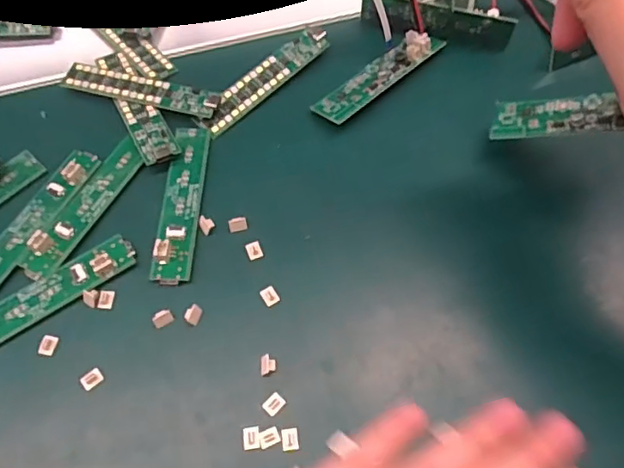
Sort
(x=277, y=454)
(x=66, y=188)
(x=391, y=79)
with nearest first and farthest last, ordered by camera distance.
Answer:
(x=277, y=454), (x=66, y=188), (x=391, y=79)

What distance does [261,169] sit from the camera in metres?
0.280

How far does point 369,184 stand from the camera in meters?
0.280

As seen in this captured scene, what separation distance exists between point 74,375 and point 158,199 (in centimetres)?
8.6

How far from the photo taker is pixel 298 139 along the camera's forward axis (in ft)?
0.943

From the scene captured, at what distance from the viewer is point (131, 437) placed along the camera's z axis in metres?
0.226

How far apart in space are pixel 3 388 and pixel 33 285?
44mm

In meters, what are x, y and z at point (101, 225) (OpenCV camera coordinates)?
(-0.097, -0.004, 0.264)

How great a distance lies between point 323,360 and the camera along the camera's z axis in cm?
23.9

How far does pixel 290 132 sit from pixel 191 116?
0.051 meters

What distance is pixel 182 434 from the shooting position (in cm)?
22.6

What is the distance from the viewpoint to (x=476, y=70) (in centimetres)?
30.7

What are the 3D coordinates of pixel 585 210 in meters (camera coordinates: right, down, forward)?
(0.132, -0.011, 0.277)

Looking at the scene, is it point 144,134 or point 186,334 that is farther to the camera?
point 144,134

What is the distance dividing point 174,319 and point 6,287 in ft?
0.249

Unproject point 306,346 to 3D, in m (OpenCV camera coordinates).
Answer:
(-0.002, 0.047, 0.242)

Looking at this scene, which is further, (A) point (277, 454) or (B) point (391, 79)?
(B) point (391, 79)

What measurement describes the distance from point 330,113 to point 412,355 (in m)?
0.126

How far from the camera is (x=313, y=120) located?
29.2 centimetres

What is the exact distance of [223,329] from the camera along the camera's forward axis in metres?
0.246

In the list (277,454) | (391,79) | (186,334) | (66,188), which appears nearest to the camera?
(277,454)

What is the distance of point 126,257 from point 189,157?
5.9cm

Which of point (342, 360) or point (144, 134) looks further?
point (144, 134)
